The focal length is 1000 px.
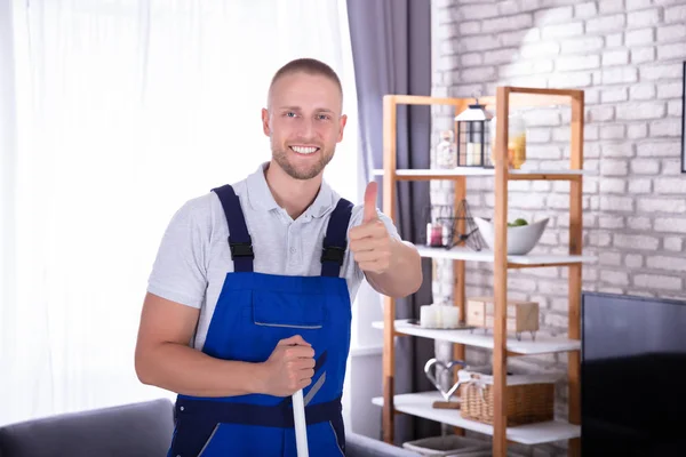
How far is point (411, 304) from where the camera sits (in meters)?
4.98

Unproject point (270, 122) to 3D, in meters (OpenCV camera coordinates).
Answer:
(-0.15, -0.22, 2.10)

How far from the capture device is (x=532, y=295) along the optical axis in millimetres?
4633

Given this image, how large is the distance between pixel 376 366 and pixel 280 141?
3132 mm

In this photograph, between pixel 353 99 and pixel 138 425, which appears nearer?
pixel 138 425

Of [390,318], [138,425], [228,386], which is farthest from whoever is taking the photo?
[390,318]

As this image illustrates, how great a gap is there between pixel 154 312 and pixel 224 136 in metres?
2.58

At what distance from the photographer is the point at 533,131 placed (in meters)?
4.63

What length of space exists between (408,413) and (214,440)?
2.58 m

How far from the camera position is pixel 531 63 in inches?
183

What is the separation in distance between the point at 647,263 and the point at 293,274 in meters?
2.35

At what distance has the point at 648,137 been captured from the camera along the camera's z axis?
404 cm

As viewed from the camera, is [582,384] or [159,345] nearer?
[159,345]

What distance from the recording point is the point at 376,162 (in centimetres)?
486

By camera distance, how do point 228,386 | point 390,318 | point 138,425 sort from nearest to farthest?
point 228,386, point 138,425, point 390,318

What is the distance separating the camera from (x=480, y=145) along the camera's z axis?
4.34 metres

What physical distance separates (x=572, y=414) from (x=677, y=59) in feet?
5.02

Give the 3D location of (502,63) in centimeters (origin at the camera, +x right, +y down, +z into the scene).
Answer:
(77, -80, 481)

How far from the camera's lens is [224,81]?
4.46 m

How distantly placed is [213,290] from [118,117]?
2.30 m

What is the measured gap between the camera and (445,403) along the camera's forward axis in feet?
14.8

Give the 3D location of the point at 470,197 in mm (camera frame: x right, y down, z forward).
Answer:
(640, -158, 5000)
